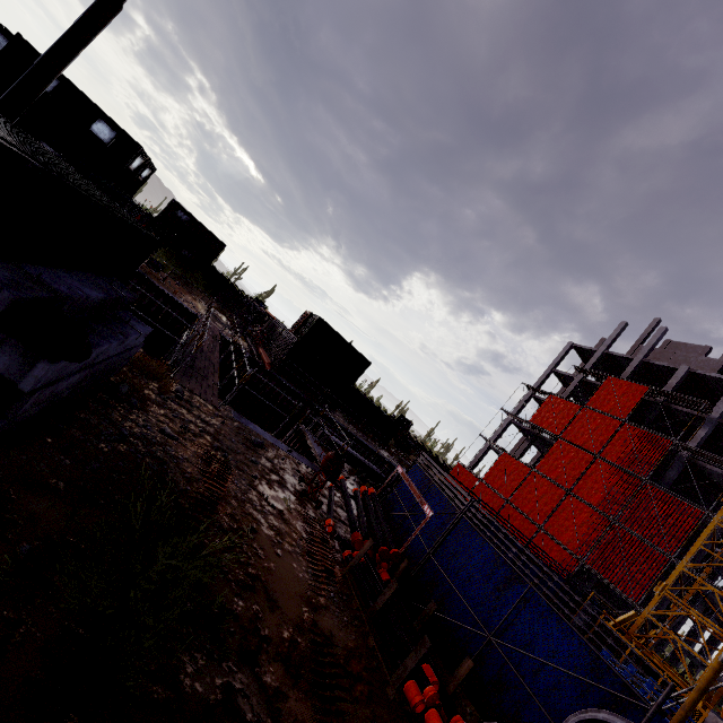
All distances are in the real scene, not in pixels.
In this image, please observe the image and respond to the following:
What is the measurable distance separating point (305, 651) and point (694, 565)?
19.0 m

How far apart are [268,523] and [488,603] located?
4280 millimetres

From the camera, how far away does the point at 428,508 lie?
28.6ft

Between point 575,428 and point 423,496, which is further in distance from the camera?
point 575,428

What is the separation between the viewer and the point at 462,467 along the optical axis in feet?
135

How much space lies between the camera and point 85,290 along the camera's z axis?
5195 mm

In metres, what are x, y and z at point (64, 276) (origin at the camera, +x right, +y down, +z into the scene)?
(-4.18, -1.20, 5.10)

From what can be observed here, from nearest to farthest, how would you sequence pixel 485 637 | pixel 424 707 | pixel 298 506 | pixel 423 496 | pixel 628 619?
pixel 424 707 < pixel 485 637 < pixel 298 506 < pixel 423 496 < pixel 628 619

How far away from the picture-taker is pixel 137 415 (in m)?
6.50

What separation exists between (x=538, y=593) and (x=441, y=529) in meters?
2.57

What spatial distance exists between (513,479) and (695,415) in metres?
15.7

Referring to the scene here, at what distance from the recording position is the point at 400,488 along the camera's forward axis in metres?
11.5

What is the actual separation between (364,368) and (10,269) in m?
27.5

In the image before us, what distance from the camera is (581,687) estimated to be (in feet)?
16.7

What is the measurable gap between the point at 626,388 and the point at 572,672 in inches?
1413

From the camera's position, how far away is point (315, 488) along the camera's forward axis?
386 inches

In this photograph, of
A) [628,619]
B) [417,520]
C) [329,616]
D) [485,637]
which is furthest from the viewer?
[628,619]

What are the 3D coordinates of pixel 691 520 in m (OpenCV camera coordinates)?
(22.68, 10.89, 24.81)

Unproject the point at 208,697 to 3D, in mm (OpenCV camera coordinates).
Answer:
(-1408, 3090, 3324)

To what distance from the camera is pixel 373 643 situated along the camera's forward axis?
18.7 feet

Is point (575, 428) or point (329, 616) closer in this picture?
point (329, 616)

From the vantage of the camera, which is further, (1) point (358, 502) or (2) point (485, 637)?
(1) point (358, 502)

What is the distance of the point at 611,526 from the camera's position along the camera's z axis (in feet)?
97.5
